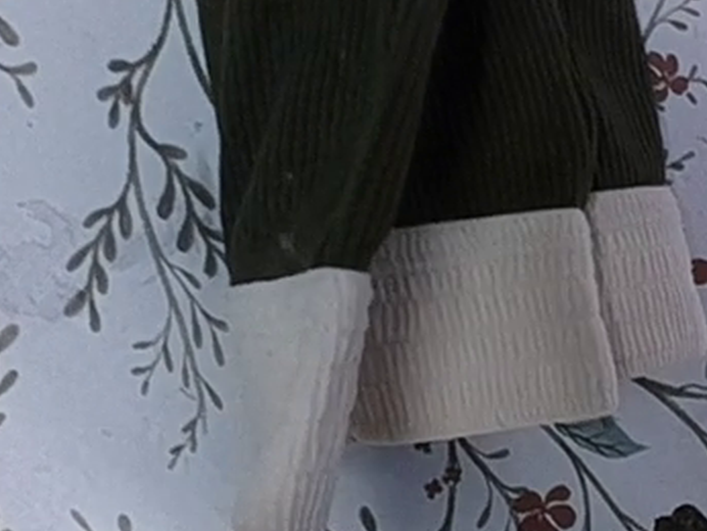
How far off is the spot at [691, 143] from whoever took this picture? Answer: 14.6 cm.
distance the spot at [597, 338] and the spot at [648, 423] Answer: 5.4 cm.
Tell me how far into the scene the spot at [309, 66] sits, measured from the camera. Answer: 10.7 cm.
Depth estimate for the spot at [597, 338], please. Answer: 10.9 cm.
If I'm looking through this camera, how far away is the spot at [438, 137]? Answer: 11.3 cm.
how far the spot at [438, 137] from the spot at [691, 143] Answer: 7.3 cm.
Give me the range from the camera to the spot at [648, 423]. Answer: 14.8 cm.
